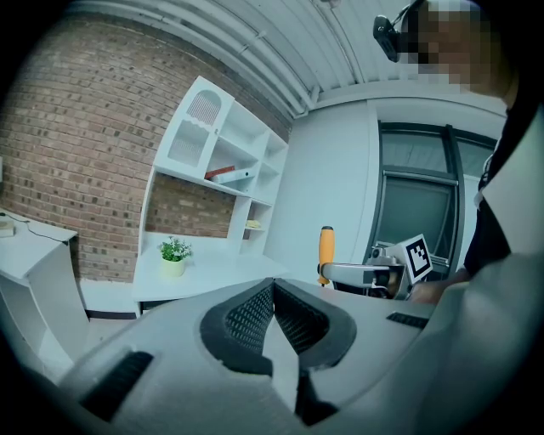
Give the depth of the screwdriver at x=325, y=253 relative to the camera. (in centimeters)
19.4 centimeters.

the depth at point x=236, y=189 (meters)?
1.121 meters.

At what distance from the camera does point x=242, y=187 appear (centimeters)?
108.3 centimeters.

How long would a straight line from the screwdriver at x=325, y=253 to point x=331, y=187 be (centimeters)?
115.8 centimeters.

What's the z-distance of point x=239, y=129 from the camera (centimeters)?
104.8 centimeters.

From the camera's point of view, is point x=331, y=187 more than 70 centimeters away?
Yes.

